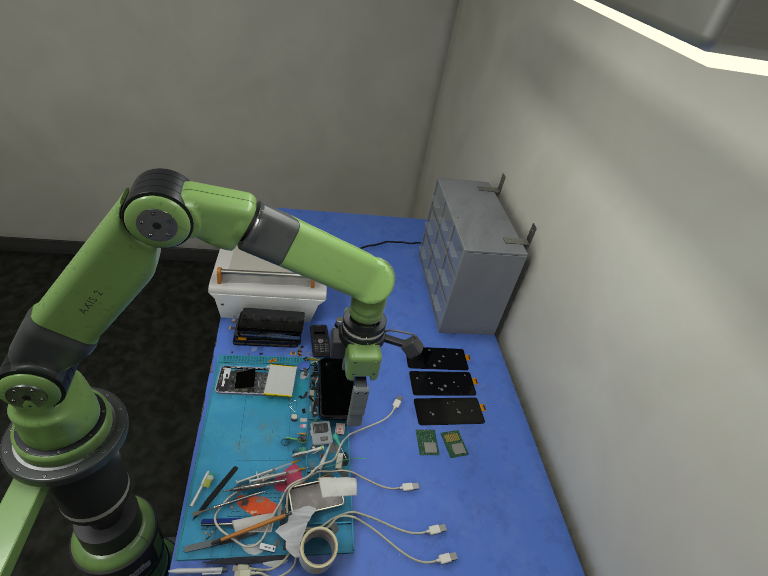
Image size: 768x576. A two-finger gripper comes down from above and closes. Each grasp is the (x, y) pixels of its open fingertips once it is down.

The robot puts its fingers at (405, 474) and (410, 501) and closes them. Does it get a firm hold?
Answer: Yes

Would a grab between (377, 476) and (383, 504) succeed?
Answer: No

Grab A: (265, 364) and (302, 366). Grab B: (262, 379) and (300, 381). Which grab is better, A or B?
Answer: B

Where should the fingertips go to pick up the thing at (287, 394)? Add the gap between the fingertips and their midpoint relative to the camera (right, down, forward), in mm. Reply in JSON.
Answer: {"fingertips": [[261, 382], [299, 386]], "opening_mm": 87, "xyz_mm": [-235, 219, 1088]}

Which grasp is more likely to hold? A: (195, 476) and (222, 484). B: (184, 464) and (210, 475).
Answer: A

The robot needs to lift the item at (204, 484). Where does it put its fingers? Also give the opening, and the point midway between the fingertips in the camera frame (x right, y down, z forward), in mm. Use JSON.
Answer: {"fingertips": [[192, 482], [216, 491]], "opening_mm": 48, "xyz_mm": [-331, 368, 886]}

